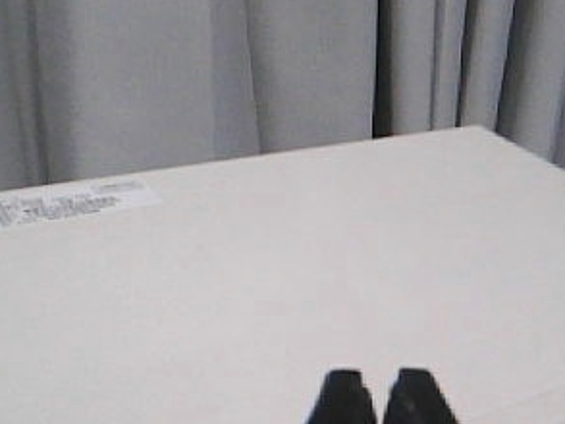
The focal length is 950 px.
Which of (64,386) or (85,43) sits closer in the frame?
(64,386)

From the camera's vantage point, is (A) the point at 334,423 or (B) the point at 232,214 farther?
(B) the point at 232,214

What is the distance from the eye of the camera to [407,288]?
0.334 metres

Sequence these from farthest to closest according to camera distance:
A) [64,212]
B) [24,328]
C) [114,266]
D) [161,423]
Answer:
[64,212] → [114,266] → [24,328] → [161,423]

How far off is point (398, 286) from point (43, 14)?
11.33 inches

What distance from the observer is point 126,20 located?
0.525 meters

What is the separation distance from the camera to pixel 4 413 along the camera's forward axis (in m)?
0.263

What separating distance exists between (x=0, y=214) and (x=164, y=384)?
131 mm

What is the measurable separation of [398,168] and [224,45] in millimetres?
170

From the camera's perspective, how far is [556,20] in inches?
26.31

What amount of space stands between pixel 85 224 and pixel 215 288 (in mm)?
69

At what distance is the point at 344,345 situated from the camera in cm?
29.9

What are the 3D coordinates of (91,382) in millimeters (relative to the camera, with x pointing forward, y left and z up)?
(276, 53, -47)

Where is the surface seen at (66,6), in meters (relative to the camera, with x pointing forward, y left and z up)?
(0.520, 0.114, 0.110)

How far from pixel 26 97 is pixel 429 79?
0.258 metres

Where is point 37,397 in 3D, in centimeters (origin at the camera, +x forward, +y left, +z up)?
(27.0, 6.6, -5.0)

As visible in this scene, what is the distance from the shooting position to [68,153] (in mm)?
551

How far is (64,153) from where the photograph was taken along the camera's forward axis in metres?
0.553

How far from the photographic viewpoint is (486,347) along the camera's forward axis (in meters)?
0.300

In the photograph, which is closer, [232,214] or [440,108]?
[232,214]

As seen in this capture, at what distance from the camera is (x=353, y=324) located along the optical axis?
1.017 feet

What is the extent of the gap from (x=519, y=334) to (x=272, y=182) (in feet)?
0.481

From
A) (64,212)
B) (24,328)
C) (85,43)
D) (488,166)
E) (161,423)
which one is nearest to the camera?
(161,423)
